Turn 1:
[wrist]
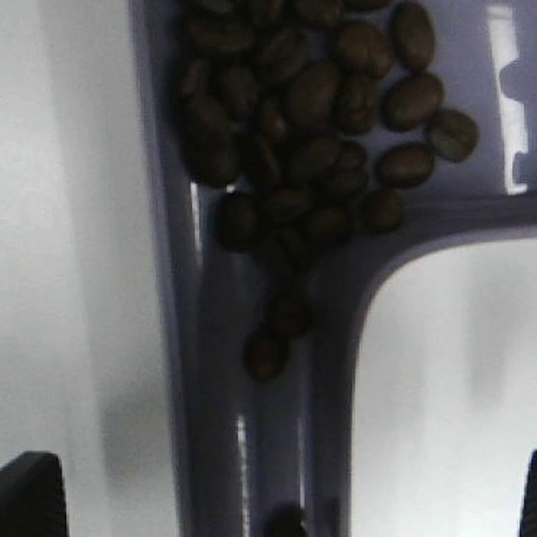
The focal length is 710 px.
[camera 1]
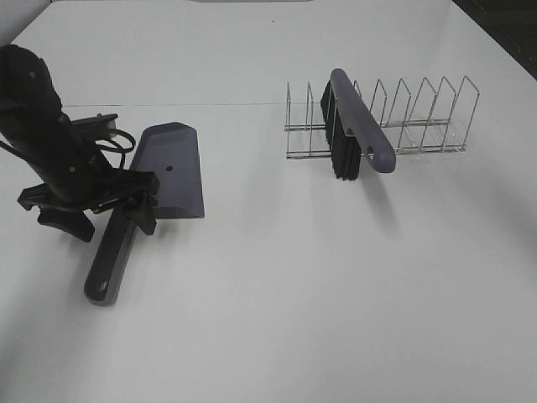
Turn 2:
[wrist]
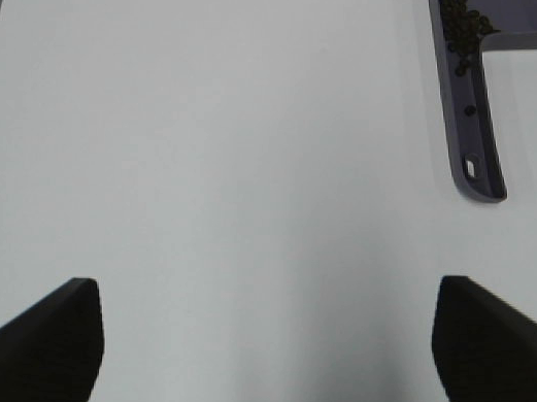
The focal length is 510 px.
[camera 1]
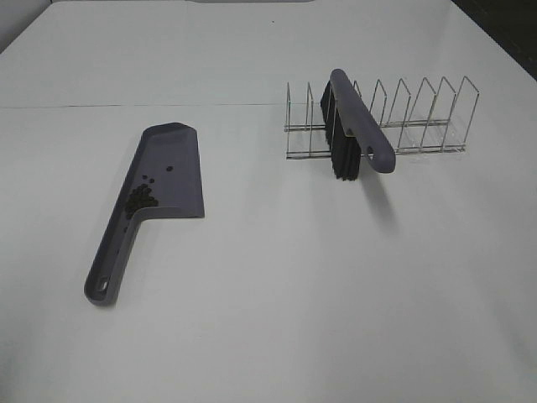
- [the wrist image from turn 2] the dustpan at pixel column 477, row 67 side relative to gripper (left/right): Right
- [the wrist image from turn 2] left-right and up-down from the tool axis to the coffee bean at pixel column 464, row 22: Right 174 mm, then up 43 mm
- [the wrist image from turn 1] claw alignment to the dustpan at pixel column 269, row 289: Left 5 mm, then up 26 mm
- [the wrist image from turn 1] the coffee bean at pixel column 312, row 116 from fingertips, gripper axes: Right 4 mm, then up 60 mm, then forward 38 mm
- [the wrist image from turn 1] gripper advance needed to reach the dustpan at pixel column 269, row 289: 36 mm
